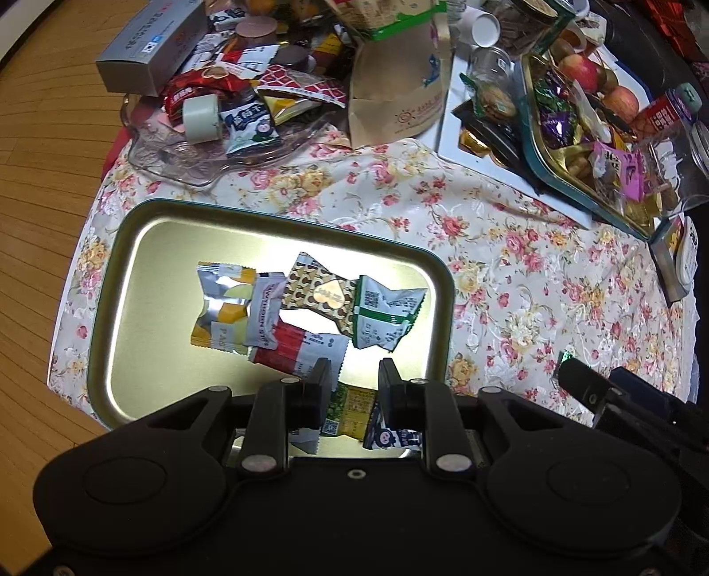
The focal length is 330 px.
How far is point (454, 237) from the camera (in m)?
0.33
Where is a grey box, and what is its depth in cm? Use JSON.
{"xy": [151, 49], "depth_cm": 21.2}
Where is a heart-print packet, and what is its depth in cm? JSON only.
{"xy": [317, 295], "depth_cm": 27.4}
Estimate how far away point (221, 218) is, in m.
0.28
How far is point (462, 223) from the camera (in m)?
0.33
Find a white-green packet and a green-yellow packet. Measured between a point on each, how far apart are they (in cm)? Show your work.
White-green packet: pixel (386, 317), depth ≈ 26.5 cm
Green-yellow packet: pixel (350, 408), depth ≈ 26.9 cm
Gap in the image plane ≈ 8.4 cm
Depth gap = 26.9 - 26.5 = 0.4 cm
Distance = √(gap in the image plane² + depth gap²) = √(8.4² + 0.4²) = 8.4 cm
